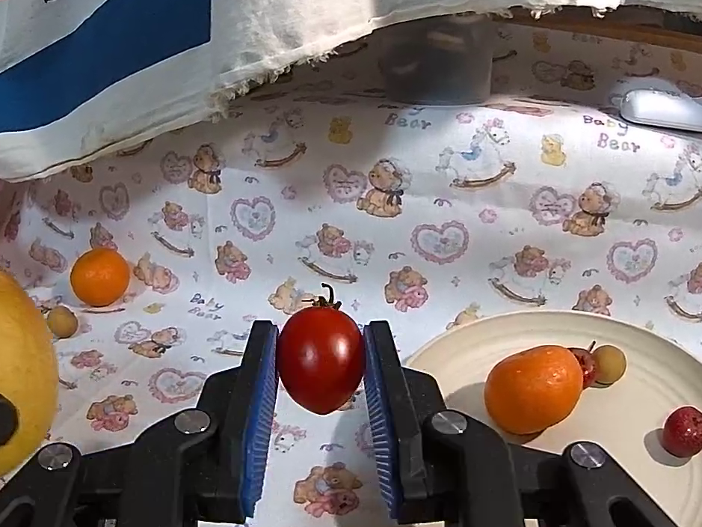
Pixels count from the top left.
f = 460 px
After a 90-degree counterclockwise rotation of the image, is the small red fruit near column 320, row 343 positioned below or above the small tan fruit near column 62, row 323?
above
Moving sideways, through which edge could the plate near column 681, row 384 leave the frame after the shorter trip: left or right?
right
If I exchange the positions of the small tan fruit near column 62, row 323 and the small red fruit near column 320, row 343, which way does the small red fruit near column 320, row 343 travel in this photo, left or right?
left
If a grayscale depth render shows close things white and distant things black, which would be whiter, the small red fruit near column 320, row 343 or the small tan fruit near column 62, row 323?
the small red fruit
